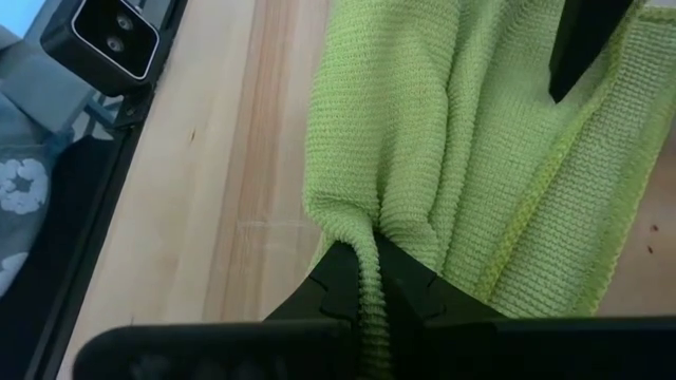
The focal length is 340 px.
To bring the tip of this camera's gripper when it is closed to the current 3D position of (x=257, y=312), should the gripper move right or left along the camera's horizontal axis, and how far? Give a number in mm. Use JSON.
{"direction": "left", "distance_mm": 36}

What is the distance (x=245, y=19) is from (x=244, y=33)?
1.1cm

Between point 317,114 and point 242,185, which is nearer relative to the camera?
point 317,114

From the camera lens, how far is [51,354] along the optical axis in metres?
0.137

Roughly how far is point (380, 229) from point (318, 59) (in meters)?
0.087

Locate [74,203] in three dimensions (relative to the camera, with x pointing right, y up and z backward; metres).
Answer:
(-0.130, -0.007, -0.170)

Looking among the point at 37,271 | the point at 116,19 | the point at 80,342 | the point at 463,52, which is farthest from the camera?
the point at 116,19

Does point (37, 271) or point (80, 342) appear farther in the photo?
point (37, 271)

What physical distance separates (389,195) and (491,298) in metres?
0.038

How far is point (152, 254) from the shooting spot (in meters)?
0.138

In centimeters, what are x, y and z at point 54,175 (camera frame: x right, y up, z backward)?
(-15.2, 0.7, -18.5)

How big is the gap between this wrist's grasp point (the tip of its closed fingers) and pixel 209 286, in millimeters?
59

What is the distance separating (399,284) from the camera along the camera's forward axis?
0.072 m

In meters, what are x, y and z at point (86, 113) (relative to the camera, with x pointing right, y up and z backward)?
(-0.143, 0.044, -0.196)

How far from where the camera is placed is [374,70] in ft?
0.339

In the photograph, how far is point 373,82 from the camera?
0.338ft

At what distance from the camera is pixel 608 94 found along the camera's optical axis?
0.098 meters

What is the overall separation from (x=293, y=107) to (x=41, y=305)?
0.140 meters

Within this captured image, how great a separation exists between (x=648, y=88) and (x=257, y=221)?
4.97 inches

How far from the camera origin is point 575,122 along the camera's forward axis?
3.84 inches

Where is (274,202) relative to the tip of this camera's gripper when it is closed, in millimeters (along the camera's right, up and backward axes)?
(-33, 14, -18)

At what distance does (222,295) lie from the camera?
0.120m

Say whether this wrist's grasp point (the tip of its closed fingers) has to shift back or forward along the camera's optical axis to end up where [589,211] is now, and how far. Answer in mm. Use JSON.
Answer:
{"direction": "back", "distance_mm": 21}

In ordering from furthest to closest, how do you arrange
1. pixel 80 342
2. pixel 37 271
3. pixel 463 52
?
pixel 37 271 > pixel 80 342 > pixel 463 52

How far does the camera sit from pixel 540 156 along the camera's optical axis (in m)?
0.099

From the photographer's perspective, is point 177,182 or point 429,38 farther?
point 177,182

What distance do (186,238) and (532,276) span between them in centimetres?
11.9
